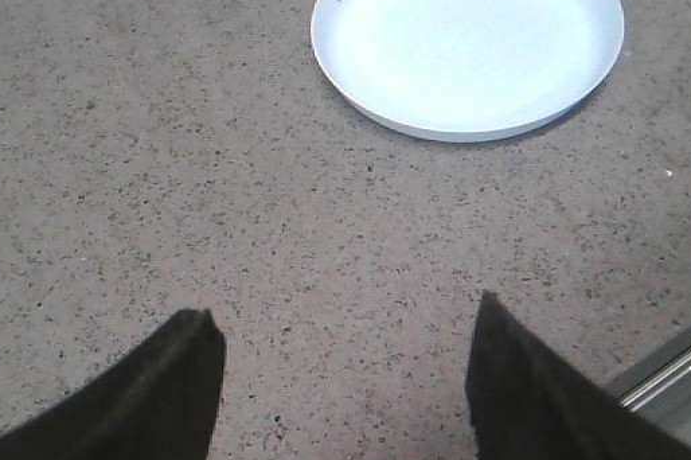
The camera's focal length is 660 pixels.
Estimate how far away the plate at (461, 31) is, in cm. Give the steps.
True span ≈ 18.1 cm
Edge pixels: (311, 32), (623, 32)
Apparent span = 623 - 311 = 312 px
Distance from the camera = focal length · true span / apparent span = 660 · 18.1 / 312 = 38.3 cm
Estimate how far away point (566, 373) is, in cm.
9.3
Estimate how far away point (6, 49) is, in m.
0.45
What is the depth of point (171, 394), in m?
0.10
